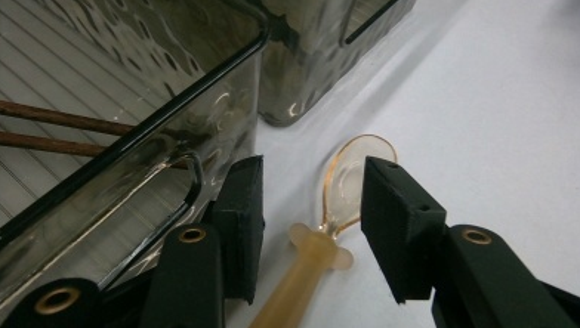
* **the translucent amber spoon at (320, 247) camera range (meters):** 0.13
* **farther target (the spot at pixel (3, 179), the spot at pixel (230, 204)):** spot at pixel (3, 179)
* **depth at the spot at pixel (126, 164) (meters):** 0.07
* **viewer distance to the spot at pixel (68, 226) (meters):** 0.06
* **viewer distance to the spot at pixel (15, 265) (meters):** 0.06
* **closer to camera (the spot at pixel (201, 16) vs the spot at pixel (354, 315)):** spot at pixel (201, 16)
